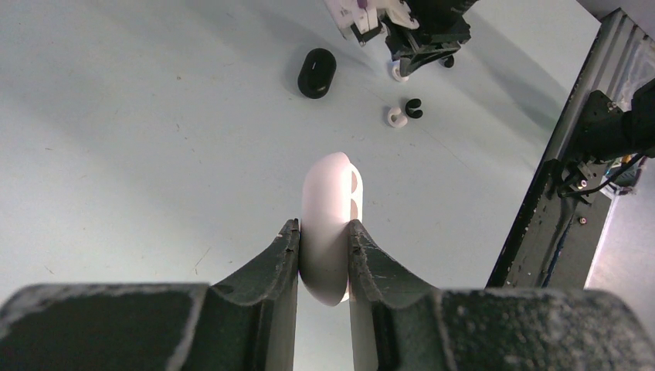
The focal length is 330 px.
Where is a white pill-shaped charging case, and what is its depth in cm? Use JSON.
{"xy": [333, 196], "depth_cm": 13.6}
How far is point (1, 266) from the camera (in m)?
0.296
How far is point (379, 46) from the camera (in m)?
0.459
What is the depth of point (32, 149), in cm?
32.0
